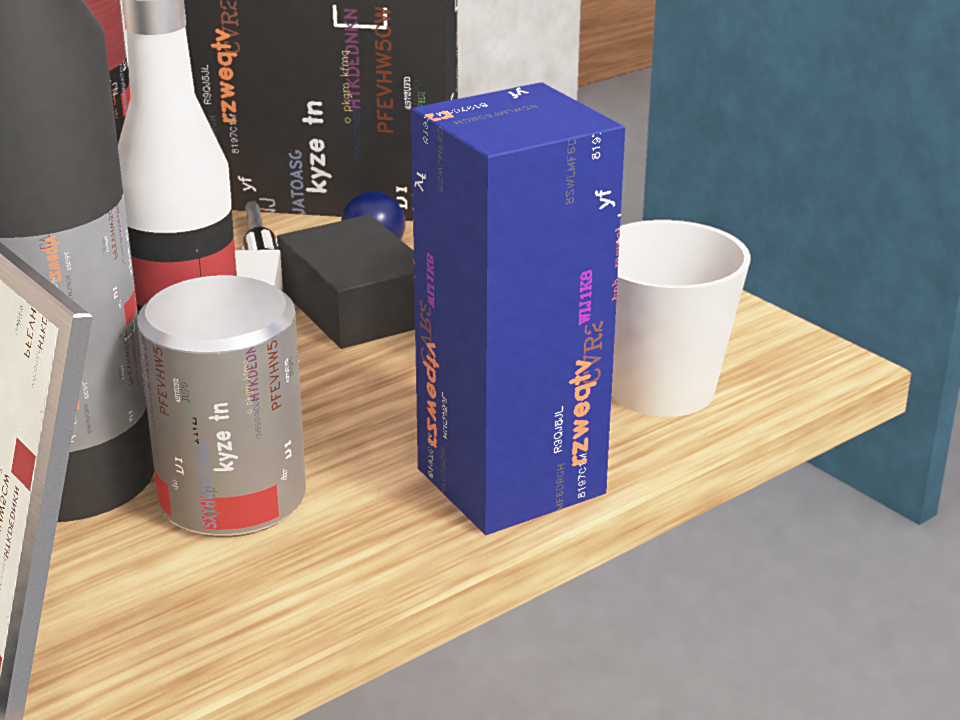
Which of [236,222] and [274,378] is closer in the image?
[274,378]

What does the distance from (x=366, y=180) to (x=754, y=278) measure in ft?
4.391

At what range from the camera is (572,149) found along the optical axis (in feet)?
2.273

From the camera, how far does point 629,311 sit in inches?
32.79

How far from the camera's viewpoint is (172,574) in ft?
2.432

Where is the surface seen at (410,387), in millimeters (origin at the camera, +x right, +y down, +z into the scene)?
(-40, 16, 894)

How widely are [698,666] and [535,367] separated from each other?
51.25 inches

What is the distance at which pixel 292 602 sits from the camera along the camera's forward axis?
2.373ft

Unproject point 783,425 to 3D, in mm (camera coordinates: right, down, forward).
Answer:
(166, 36, 859)

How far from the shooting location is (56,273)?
71.5 centimetres

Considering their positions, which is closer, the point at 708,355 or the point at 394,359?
the point at 708,355

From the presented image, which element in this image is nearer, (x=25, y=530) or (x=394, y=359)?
(x=25, y=530)

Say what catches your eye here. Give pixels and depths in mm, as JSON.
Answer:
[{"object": "box", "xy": [515, 299], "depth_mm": 713}, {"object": "can", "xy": [223, 404], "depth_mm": 726}]

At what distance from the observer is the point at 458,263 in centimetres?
72.0

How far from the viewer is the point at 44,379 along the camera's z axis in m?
0.587

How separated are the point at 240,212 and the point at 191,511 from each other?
0.391 meters

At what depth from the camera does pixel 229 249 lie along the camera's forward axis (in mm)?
831

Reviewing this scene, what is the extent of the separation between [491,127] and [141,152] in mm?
196
